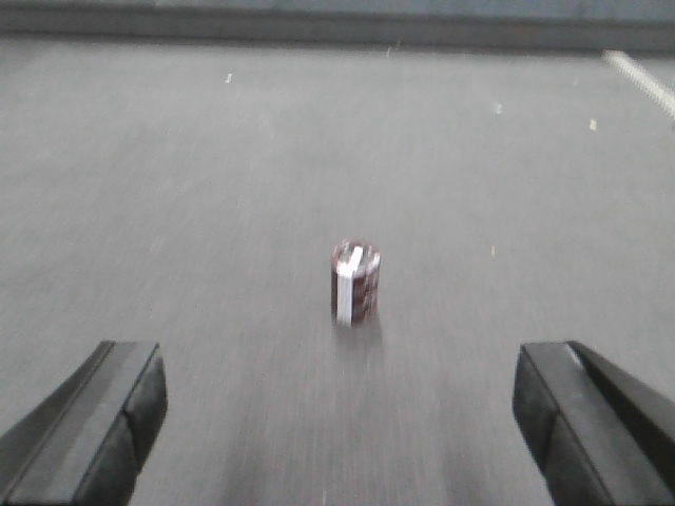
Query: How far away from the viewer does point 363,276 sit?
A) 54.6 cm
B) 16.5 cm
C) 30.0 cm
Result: C
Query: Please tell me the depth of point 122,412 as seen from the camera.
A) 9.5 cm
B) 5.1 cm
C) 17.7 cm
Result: A
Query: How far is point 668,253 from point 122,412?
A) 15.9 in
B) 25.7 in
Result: A
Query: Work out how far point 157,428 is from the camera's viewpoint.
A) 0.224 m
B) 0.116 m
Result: B
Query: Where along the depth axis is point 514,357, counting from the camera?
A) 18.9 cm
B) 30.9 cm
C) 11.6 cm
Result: B
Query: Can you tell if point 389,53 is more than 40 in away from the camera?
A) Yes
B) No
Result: B
